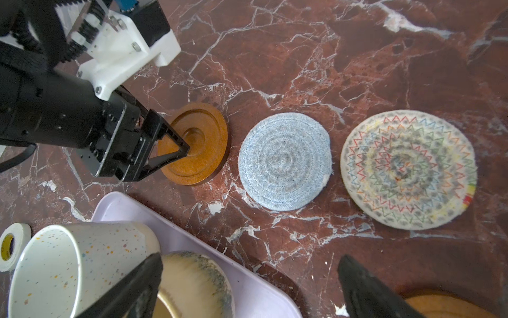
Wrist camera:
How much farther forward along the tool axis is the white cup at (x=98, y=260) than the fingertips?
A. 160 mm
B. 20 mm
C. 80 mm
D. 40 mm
D. 40 mm
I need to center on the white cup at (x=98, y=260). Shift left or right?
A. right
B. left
B. left
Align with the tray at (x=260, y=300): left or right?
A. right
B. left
A. right
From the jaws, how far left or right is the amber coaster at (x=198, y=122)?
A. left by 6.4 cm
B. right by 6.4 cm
A. left by 6.4 cm
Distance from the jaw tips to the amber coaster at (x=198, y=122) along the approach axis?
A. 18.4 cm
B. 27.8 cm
A. 18.4 cm
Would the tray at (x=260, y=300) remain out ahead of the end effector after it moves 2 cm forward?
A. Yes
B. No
A. Yes
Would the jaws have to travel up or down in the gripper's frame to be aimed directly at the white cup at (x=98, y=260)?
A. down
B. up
A. down
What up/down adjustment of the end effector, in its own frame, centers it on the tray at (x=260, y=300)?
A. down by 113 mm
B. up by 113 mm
A. down by 113 mm
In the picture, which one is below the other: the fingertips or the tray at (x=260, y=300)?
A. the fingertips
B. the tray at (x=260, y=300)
B. the tray at (x=260, y=300)
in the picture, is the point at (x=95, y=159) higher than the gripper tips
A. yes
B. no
A. yes
